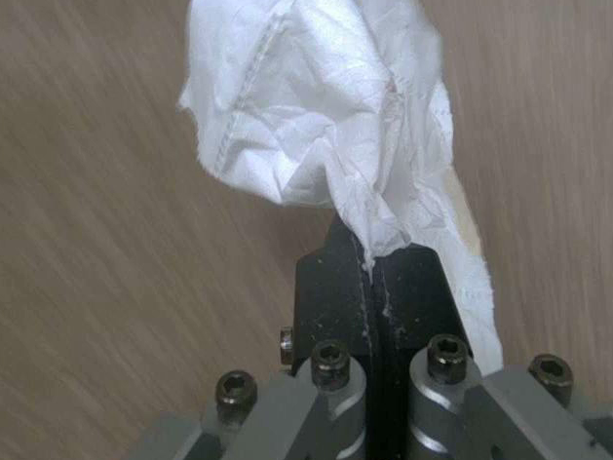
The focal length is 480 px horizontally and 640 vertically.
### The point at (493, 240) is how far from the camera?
Close to 0.235 meters.

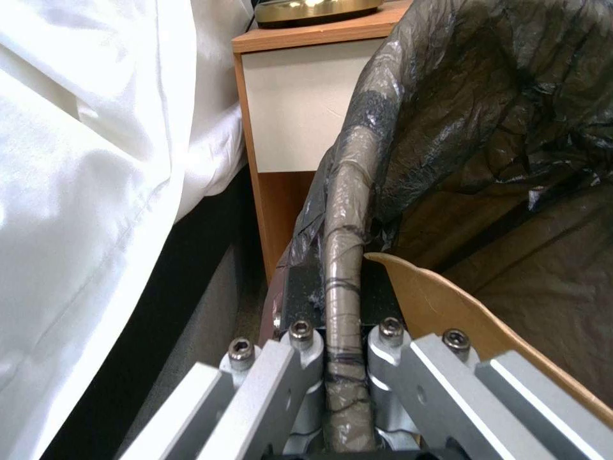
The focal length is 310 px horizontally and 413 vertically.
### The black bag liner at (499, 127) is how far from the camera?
Close to 0.187 meters.

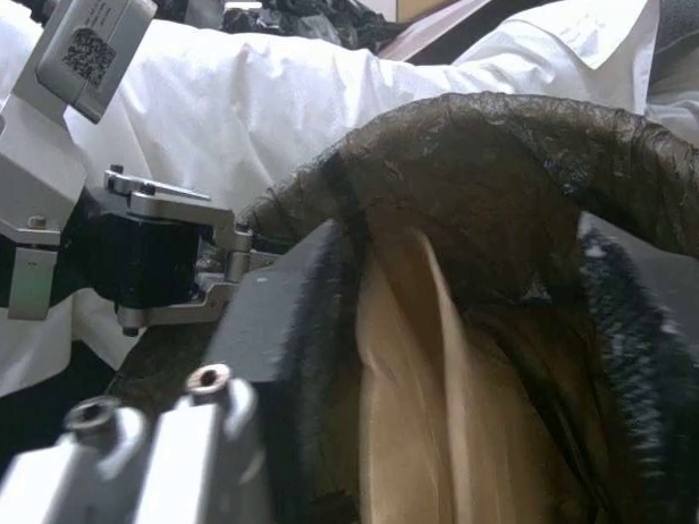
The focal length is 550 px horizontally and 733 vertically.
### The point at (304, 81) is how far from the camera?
Close to 0.535 meters.

